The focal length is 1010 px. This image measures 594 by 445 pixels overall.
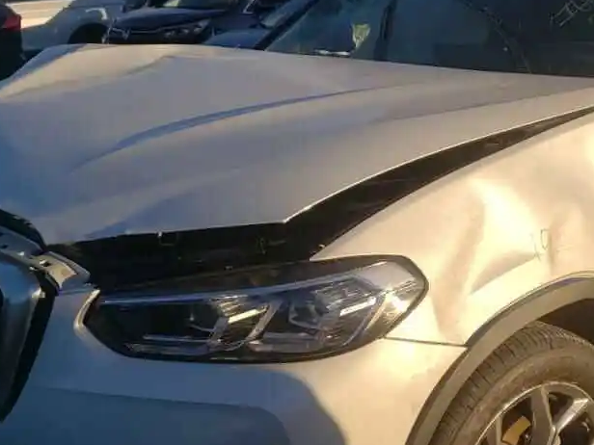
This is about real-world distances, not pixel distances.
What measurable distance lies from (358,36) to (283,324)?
6.37 ft

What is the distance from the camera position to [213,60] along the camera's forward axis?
322 centimetres

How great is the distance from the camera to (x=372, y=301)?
6.37ft

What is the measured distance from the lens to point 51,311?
2037 mm

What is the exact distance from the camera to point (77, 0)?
55.8ft

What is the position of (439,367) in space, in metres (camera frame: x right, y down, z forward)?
(0.28, 0.29, 1.99)

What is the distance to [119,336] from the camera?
1.99 m

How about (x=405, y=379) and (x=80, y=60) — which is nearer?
(x=405, y=379)

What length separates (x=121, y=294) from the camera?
2.02m

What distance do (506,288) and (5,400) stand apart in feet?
3.43

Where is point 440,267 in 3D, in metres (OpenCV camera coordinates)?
(0.29, 0.09, 2.03)

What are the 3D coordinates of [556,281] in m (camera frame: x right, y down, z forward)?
(0.59, 0.13, 2.24)

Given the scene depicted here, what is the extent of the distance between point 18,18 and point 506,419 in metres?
10.5

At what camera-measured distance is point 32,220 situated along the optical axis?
2.19 meters

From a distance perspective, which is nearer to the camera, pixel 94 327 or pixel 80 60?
pixel 94 327

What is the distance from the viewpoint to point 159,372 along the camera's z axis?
1935 mm

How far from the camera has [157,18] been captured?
539 inches

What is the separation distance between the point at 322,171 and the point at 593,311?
818 millimetres

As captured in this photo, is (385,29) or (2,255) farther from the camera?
(385,29)

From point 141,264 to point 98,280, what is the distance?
88 millimetres

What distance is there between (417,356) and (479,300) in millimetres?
207
